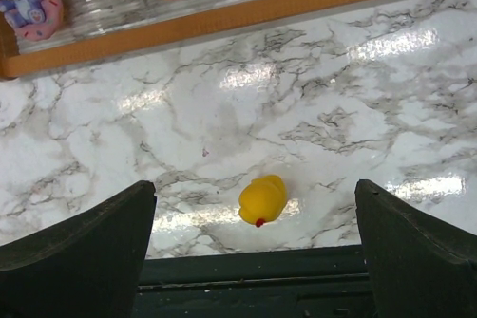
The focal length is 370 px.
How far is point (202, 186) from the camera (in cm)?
38.9
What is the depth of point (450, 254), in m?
0.075
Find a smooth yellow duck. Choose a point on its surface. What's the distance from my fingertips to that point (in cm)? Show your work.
Where the fingertips would meet: pixel (253, 189), depth ≈ 14.9 cm
Smooth yellow duck: pixel (262, 199), depth ≈ 32.2 cm
Ahead = object depth − fingertip depth = 32.2 − 14.9 = 17.3 cm
Right of the fingertips ≈ 0.1 cm
Down from the fingertips ≈ 3.2 cm
Straight-line distance = √(ahead² + right² + down²) = √(17.3² + 0.1² + 3.2²) = 17.6 cm
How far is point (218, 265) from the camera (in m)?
0.396
